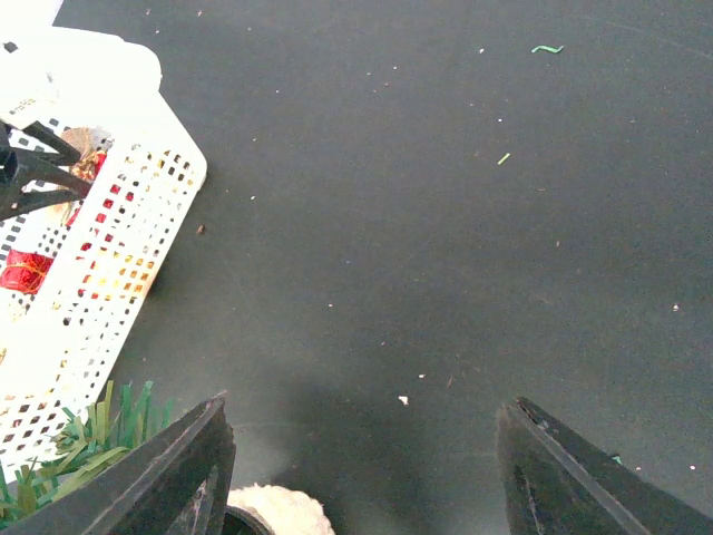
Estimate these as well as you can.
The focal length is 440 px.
If a marble started at the red foil gift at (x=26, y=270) and rolled straight toward the left edge of the photo, would it cross the photo's centre line?
=> no
Swiping the red foil gift away from the gripper: left or right, from the camera's view?
=> left
Would lifting the white basket at (x=62, y=334) straight up in the picture leave it on the right side of the image?
=> no
